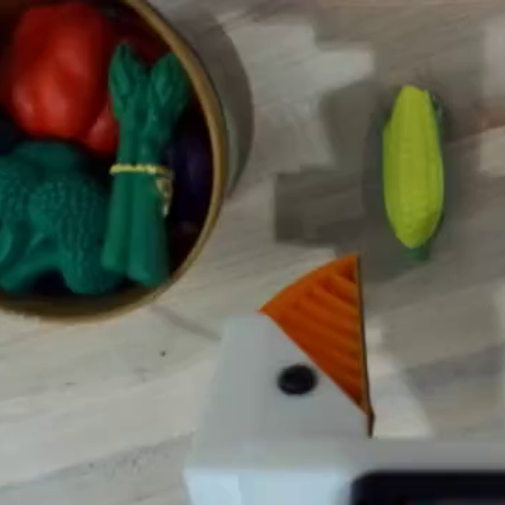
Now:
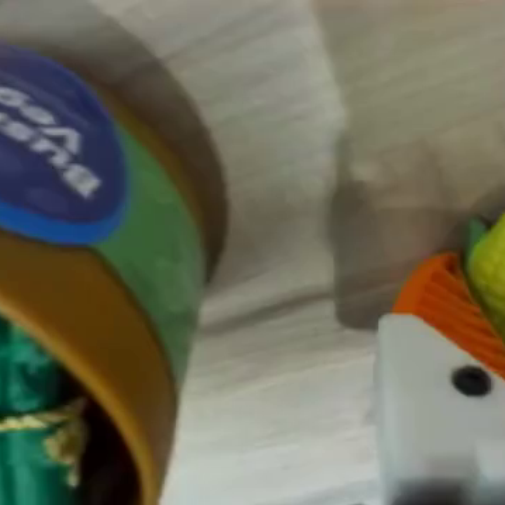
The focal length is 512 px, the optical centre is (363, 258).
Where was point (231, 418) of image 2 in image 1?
[238, 308]
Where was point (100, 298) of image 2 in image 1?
[204, 75]
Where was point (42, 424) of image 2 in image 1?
[156, 170]
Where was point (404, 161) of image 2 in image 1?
[362, 94]
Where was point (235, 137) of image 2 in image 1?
[261, 75]
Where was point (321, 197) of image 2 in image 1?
[311, 118]
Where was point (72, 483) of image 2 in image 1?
[165, 211]
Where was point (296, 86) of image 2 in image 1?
[298, 43]
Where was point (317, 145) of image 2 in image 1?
[309, 82]
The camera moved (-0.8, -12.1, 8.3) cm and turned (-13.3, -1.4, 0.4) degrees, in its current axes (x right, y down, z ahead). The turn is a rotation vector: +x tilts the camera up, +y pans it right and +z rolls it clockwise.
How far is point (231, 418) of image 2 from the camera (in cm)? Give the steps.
Same point in image 1: (238, 308)
Lens distortion: small
With the camera's turn undone = (238, 308) rotated by (13.3, 1.4, -0.4) degrees = (251, 189)
Shift in y = 189 - 418 = -229 px
Pixels from centre = 189 - 258 = -69 px
Depth = (focal length · move down - pixels from centre · move ahead) / shift = (512 · (-12.1) - (-69) · 8.3) / (-229) = (-6195.2 - (-572.7)) / (-229) = -5622.5 / (-229) = 24.6 cm
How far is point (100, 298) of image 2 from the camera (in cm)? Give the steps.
Same point in image 1: (204, 75)
Lens distortion: small
With the camera's turn undone = (204, 75) rotated by (13.3, 1.4, -0.4) degrees = (197, -71)
Shift in y = -71 - 298 = -369 px
Pixels from centre = -71 - 258 = -329 px
Depth = (focal length · move down - pixels from centre · move ahead) / shift = (512 · (-12.1) - (-329) · 8.3) / (-369) = (-6195.2 - (-2730.7)) / (-369) = -3464.5 / (-369) = 9.4 cm
